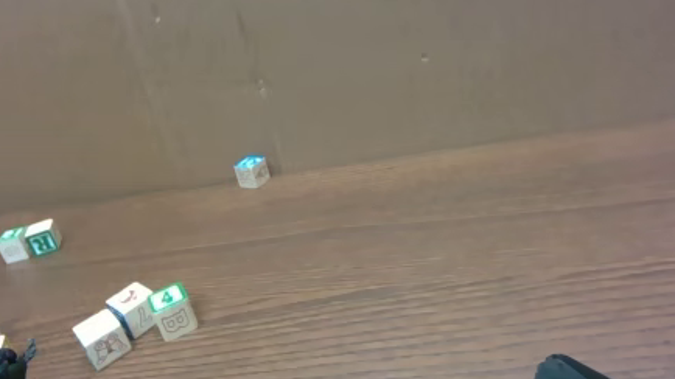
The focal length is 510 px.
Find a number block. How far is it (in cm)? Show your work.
Position in the image: (170, 306)
Edge pixels: (164, 290), (182, 334)
Apparent span = sqrt((182 - 164)^2 + (334 - 290)^2) = 48 px
Physical span: about 3.9 cm
Distance from the camera = focal length * physical span / apparent span = 510 * 3.9 / 48 = 41.4 cm
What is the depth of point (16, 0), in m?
0.62
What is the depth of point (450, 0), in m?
0.53
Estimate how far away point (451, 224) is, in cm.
45.6
